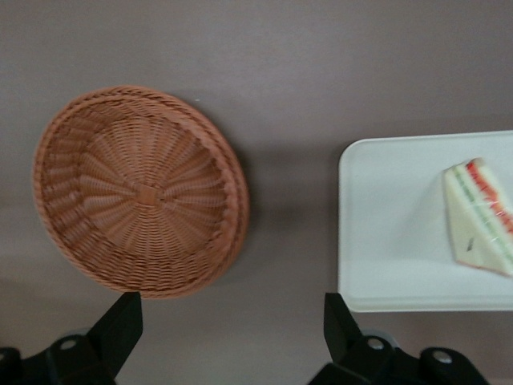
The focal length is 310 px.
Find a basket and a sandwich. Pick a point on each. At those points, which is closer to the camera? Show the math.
Basket: pixel (140, 191), depth: about 44.6 cm
Sandwich: pixel (482, 215), depth: about 38.1 cm
Compare the depths: 38.1 < 44.6
Closer: sandwich
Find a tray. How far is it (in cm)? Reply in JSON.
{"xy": [385, 241], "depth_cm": 45.1}
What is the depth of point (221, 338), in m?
0.529
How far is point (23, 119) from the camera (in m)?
0.443
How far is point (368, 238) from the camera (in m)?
0.453
